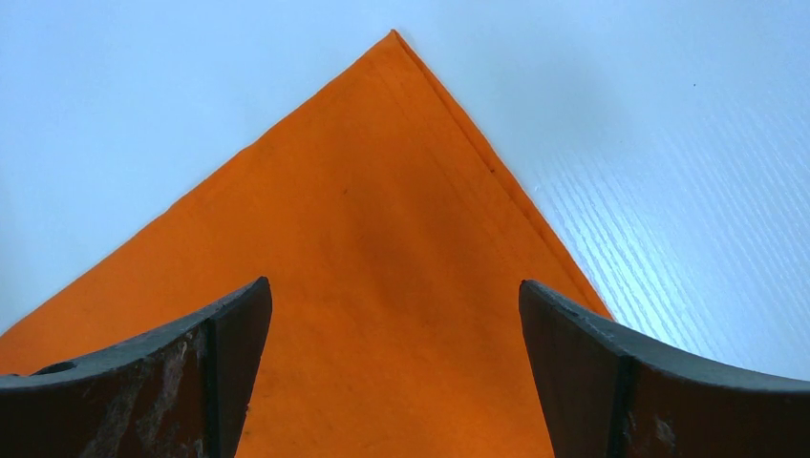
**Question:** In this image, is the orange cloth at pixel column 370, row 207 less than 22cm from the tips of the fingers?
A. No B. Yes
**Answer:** B. Yes

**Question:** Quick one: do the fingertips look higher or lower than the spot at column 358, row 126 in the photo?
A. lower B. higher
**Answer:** A. lower

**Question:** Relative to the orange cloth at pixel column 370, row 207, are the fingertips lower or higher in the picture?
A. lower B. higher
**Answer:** A. lower

